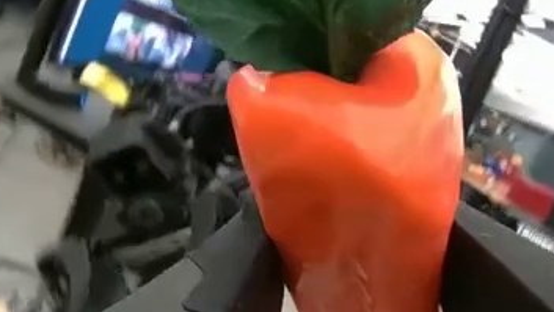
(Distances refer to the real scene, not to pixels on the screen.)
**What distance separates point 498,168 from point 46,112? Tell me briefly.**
The distance is about 369 centimeters.

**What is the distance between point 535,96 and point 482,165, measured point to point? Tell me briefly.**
71 centimeters

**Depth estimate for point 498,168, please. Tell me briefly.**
Maybe 409 centimeters.

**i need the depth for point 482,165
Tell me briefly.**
Approximately 418 centimeters.

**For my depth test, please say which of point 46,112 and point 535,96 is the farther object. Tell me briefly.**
Point 535,96.

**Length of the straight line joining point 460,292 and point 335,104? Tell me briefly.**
About 4 centimeters.

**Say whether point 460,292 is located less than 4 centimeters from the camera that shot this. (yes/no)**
No

